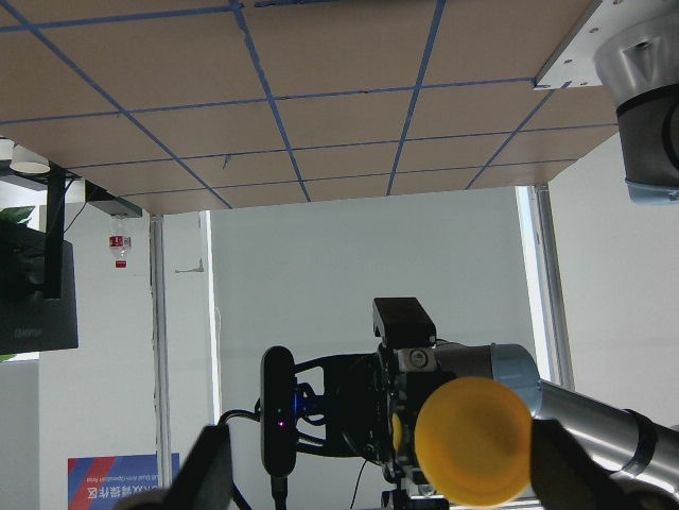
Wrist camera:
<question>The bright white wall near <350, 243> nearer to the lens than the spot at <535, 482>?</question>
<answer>No.</answer>
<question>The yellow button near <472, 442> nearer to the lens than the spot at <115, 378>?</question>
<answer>Yes.</answer>
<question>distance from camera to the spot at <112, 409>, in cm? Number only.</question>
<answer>254.0</answer>
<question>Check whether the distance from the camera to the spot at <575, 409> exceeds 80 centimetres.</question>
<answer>No.</answer>
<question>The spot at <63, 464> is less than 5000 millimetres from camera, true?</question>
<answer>Yes.</answer>
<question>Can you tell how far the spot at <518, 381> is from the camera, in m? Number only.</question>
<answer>0.456</answer>
